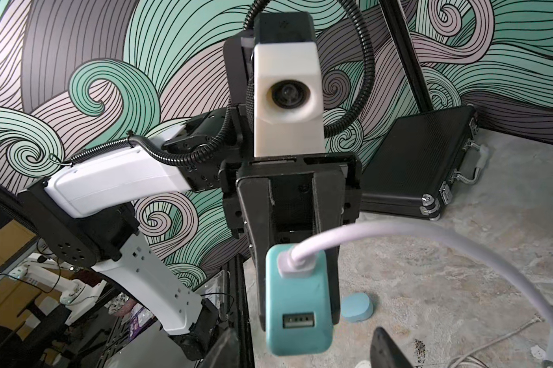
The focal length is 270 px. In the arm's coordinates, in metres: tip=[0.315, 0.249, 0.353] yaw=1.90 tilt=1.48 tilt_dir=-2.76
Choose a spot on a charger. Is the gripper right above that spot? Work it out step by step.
Charger: pixel (297, 305)
Going straight down, the gripper lands at: (304, 347)
Offset right in the image ≈ 0.002 m
Offset up in the image ≈ 0.011 m
Image right, in the arm's axes = (cos(yaw), sin(yaw)) = (cos(1.90), sin(1.90)) = (-0.323, 0.946)
Image up, in the arm's axes = (-sin(yaw), cos(yaw)) = (-0.946, -0.323)
Move = offset right · image right + offset up · image up = 0.002 · (-0.323, 0.946) + 0.011 · (-0.946, -0.323) = (-0.011, -0.002) m
Goal = tip + move = (0.315, 0.249) + (-0.011, -0.002) = (0.304, 0.247) m
Length of the move = √((-0.011)² + (-0.002)²) = 0.011 m
Lined up (within 0.02 m)? 0.011 < 0.02, so yes
